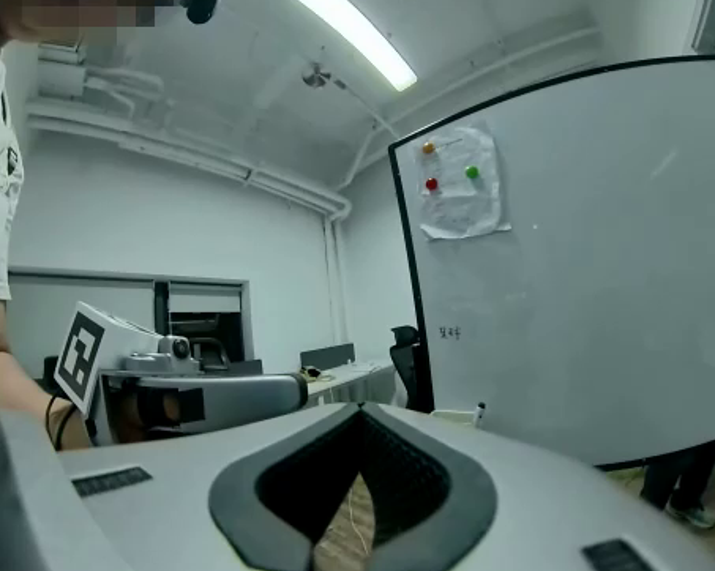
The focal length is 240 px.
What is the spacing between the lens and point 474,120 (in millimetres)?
495

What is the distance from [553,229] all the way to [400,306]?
2.338 meters

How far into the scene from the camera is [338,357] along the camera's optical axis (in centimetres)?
278.8

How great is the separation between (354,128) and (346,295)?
2.183m

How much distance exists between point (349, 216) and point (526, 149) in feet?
9.767

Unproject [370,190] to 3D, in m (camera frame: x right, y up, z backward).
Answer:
(0.165, 1.290, -3.087)

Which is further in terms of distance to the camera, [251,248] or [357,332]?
[357,332]

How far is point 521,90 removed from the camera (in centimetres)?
41.7

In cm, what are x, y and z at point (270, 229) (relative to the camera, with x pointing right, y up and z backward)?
(-100.2, 64.6, -263.9)

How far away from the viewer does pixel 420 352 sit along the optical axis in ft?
1.844

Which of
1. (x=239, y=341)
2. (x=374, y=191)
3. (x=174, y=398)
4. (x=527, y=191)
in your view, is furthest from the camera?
(x=374, y=191)

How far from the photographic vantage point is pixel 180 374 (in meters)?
0.166

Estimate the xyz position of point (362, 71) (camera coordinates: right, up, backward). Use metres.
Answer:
(0.028, 2.119, -1.901)

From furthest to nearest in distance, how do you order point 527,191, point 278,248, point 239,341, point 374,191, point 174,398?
point 374,191, point 278,248, point 239,341, point 527,191, point 174,398

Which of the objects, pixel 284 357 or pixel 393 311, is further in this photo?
pixel 393 311

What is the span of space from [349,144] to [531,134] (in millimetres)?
3015

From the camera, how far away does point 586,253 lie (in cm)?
35.5

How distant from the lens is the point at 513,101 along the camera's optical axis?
16.96 inches

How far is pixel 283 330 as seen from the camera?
2.492m

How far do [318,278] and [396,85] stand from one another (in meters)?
2.229

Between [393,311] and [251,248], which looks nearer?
[251,248]

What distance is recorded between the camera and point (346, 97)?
2194 millimetres

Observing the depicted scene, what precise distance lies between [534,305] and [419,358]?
0.958ft
